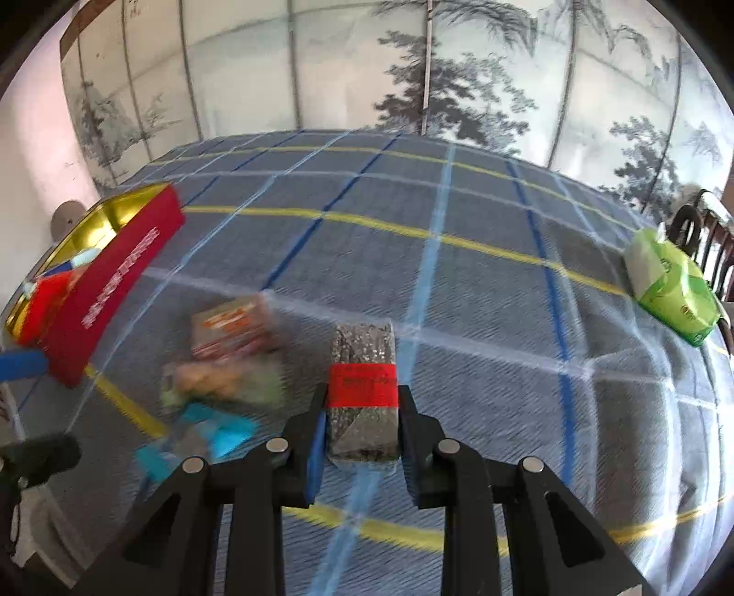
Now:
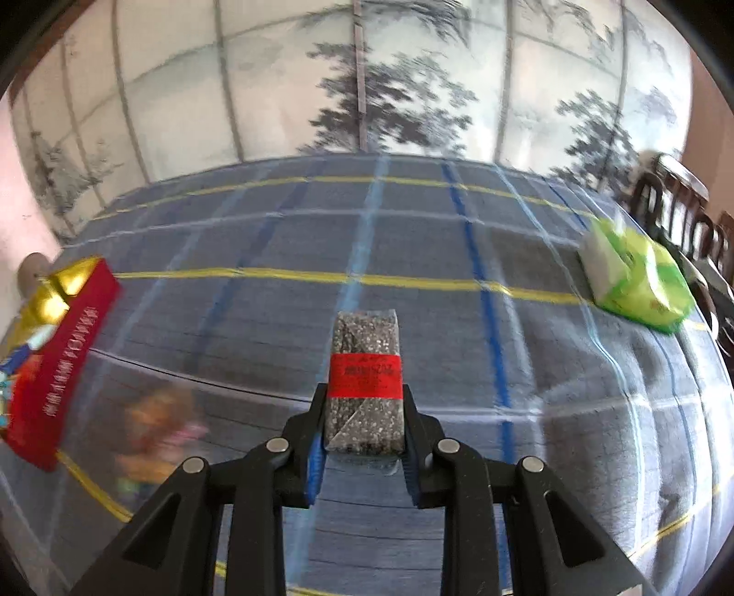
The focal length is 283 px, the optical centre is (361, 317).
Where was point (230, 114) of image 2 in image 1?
[295, 87]
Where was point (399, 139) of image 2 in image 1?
[459, 134]
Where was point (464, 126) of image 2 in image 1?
[522, 132]
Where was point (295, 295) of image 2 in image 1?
[380, 240]
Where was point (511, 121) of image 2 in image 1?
[566, 134]
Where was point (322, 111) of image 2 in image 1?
[387, 97]
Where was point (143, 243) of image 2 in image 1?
[210, 184]
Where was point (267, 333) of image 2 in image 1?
[353, 266]
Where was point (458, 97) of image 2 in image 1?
[519, 103]
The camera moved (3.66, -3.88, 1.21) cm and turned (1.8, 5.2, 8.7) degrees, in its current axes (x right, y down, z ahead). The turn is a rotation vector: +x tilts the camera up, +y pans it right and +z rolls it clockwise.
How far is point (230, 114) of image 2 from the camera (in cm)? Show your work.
Match in image 1: (295, 87)
Lens distortion: too large to triangulate
Estimated depth ≈ 75.7 cm
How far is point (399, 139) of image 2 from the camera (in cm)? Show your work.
Match in image 1: (459, 134)
Lens distortion: too large to triangulate
Estimated depth ≈ 80.1 cm
